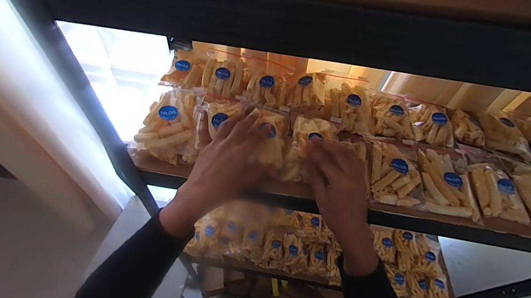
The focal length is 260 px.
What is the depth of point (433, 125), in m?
0.526
